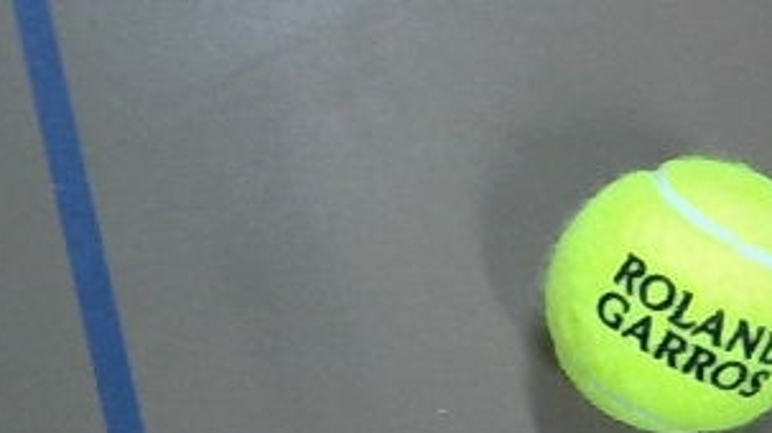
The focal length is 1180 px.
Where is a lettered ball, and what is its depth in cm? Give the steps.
Pixel: (686, 291)
Endpoints: (690, 159), (690, 431)
Size in pixels = 431 - 159 = 272 px
Actual size ≈ 6.6 cm
Depth = focal length * actual size / size in pixels = 1180 * 6.6 / 272 = 28.6 cm
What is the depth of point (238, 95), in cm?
33.7
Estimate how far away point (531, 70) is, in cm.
33.9
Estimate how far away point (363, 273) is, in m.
0.33
